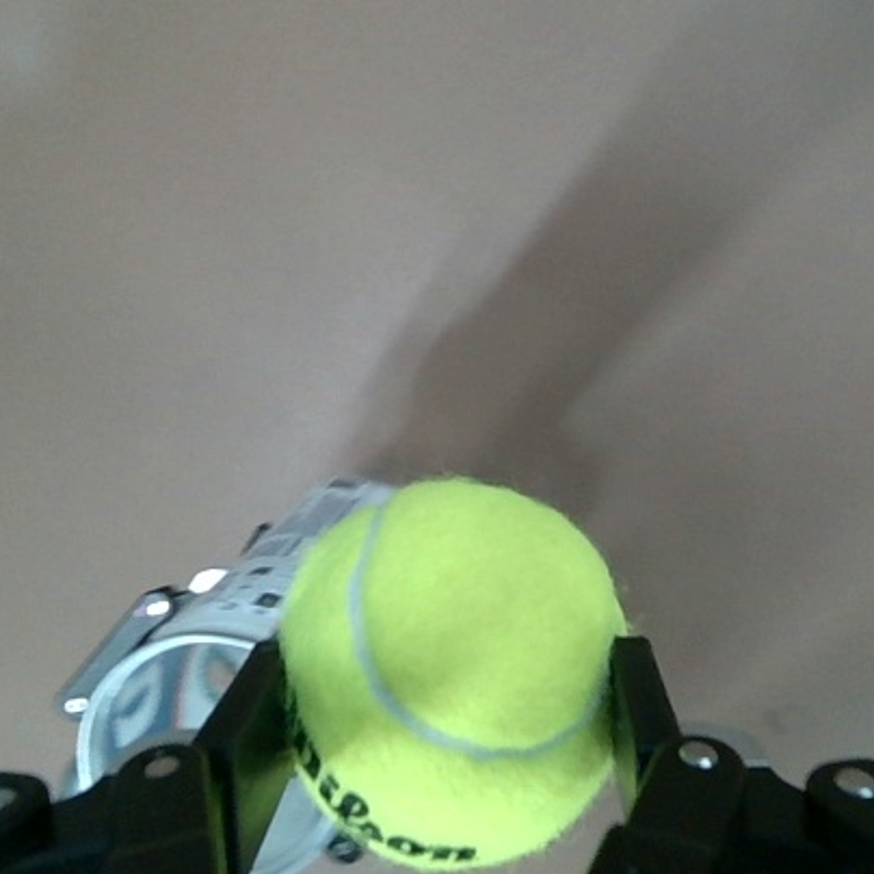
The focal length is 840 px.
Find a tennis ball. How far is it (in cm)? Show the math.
Position in the image: (451, 624)
Edge pixels: (289, 695), (608, 654)
Apparent size = √((608 − 289)² + (695 − 654)²) = 322 px
Real size ≈ 5.4 cm
Depth = focal length × real size ÷ apparent size = 840 × 5.4 ÷ 322 = 14.1 cm
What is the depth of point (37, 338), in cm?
53.0
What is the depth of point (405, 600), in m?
0.137
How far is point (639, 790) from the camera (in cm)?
10.9
